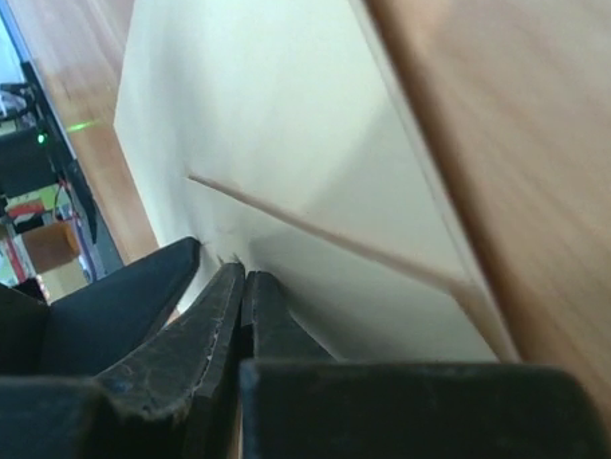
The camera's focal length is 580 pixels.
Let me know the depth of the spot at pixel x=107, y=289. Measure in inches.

8.5 inches

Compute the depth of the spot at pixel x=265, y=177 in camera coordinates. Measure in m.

0.128 meters

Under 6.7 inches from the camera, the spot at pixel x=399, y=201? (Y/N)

Y

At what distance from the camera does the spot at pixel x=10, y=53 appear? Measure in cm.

79.6 centimeters

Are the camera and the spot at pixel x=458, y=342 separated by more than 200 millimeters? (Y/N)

N

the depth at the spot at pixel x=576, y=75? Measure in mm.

56 millimeters

